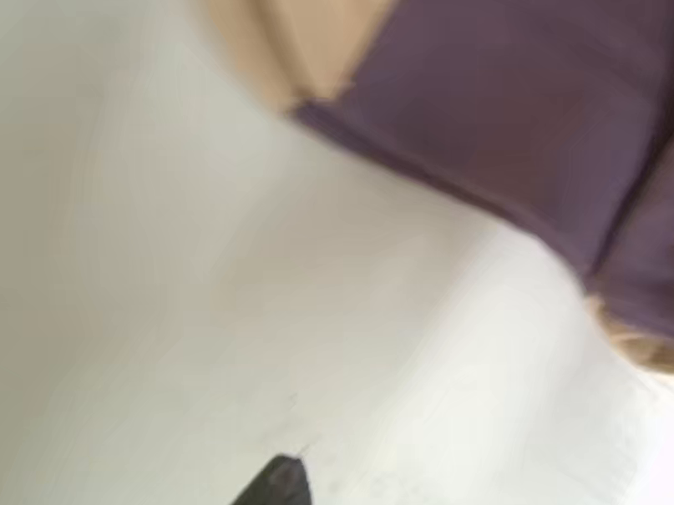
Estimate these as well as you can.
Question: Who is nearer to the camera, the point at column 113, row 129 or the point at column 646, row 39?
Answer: point at column 646, row 39

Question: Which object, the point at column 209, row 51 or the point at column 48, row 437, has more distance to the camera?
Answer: point at column 48, row 437

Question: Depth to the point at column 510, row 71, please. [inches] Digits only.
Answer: 6.2

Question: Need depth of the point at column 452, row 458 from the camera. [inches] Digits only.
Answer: 7.9

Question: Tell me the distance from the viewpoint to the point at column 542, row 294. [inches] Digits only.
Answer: 6.9

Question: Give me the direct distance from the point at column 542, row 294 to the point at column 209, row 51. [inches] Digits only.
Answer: 5.2

